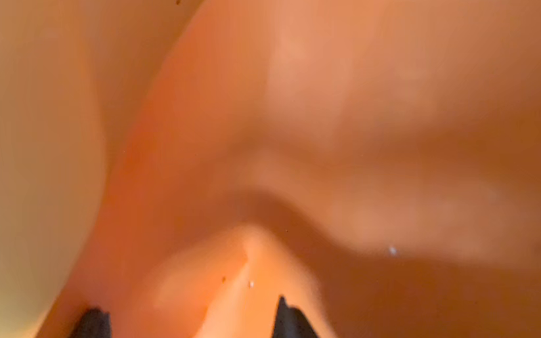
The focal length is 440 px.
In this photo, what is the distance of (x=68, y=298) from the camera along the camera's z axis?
0.299 ft

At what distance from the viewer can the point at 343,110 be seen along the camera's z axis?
99 millimetres

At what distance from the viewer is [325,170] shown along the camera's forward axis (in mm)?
105

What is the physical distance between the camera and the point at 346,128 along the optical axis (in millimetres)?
100

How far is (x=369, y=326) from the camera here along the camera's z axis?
110mm

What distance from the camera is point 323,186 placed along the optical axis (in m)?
0.107

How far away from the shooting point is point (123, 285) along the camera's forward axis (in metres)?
0.103

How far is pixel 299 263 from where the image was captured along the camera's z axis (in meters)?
0.115

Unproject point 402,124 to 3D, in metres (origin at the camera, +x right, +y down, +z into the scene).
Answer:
(0.025, -0.009, 0.094)

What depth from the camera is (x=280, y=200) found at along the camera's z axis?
0.112 m
